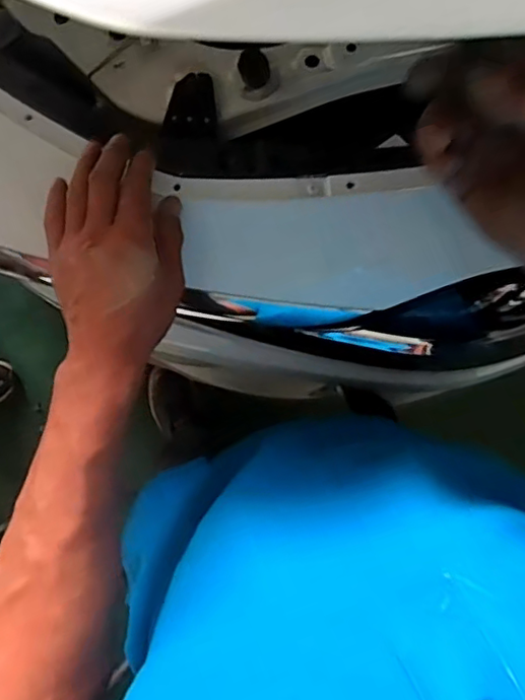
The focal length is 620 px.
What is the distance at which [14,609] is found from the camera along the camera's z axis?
0.360 metres

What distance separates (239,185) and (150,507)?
294mm

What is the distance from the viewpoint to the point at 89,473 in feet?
1.266

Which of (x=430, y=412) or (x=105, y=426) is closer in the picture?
(x=105, y=426)

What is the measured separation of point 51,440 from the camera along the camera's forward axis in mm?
390

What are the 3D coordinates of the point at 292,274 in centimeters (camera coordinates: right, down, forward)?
(2.6, -8.5, 65.7)

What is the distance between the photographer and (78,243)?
1.291ft

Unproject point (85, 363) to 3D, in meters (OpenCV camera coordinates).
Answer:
(-0.117, 0.006, 0.395)

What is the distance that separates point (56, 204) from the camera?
0.421 metres

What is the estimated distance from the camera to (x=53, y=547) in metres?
0.374

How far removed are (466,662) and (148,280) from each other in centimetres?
25.8

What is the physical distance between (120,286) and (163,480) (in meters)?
0.243

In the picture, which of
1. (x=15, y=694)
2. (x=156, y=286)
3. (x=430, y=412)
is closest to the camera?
(x=15, y=694)

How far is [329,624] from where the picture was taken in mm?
276

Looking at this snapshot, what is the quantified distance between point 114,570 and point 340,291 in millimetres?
357

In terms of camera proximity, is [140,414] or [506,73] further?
[140,414]

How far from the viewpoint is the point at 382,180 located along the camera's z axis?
45.6cm

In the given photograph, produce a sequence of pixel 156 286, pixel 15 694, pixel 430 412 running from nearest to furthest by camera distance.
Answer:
pixel 15 694 < pixel 156 286 < pixel 430 412

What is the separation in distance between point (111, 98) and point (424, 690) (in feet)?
1.604

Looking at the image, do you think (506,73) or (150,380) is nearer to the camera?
(506,73)

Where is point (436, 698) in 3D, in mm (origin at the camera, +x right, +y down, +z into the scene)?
(51, 107, 226)

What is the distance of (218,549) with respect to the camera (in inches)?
14.72

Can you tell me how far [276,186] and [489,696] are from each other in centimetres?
34.1
